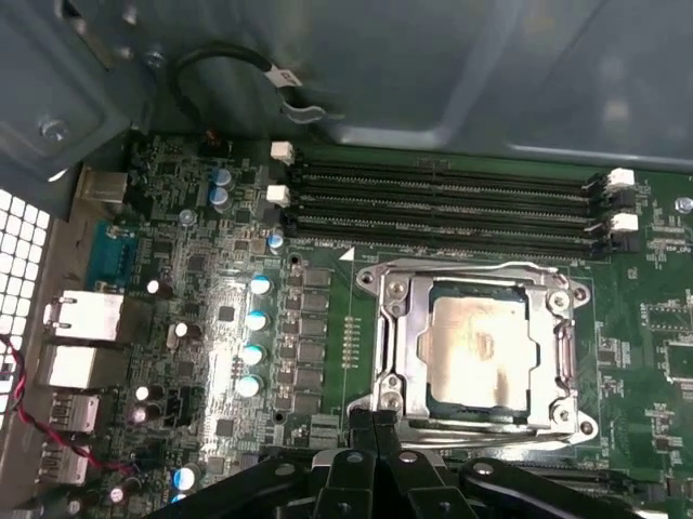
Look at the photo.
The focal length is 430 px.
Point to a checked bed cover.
I can't see the checked bed cover here.
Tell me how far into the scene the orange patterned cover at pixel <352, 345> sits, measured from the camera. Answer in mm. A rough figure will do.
I can't find the orange patterned cover in this picture.
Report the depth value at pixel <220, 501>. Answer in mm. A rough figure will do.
Depth: 92 millimeters.
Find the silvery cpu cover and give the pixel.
<547, 314>
